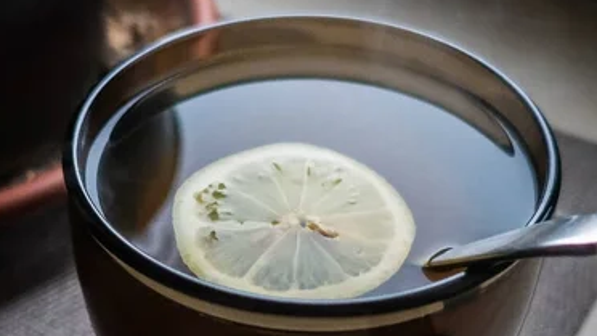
From end to end, how long is the cup rim (mm)? A rough figure will do. 99
Longest visible extent of the lemon slice (mm)? A rough figure will do. 55
checking depth order, the lemon slice or the metal spoon nearer the camera? metal spoon
